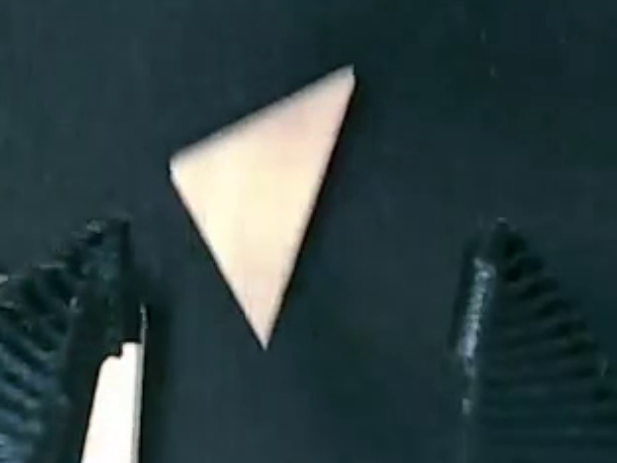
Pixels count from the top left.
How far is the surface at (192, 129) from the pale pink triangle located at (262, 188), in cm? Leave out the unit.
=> 1.6
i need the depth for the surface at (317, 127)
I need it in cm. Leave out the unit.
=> 15.7
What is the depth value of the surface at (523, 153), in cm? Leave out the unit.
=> 16.0
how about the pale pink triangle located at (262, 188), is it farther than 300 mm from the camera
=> nope
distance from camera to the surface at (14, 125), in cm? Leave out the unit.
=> 15.7
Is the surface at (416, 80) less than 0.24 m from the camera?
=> yep
